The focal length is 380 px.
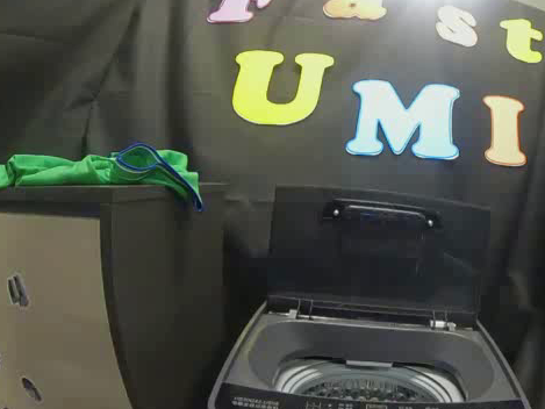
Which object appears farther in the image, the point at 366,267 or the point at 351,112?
the point at 351,112

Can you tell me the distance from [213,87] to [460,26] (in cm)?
91.4

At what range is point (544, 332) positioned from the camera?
90.2cm

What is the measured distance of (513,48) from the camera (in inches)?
45.37

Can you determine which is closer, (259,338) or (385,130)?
(259,338)

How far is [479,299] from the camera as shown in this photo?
0.533 meters

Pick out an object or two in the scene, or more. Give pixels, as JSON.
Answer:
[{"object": "green clothes", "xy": [73, 170]}, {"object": "tall cabinet", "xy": [56, 328]}]

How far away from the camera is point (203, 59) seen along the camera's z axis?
1.239m

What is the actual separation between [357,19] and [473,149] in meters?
0.701

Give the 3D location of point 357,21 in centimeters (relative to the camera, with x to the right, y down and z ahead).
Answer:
(22.4, -77.3, 123.0)

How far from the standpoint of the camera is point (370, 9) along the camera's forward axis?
1232 mm

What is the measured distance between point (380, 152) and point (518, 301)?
75.1cm

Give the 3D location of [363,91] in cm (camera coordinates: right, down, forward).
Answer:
(26.4, -43.3, 119.1)

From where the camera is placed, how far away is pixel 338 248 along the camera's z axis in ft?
1.955

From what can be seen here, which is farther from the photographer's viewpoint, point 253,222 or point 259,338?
point 253,222

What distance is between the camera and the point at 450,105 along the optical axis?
1137 mm

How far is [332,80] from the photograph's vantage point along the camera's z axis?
1212mm

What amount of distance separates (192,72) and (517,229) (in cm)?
127.5
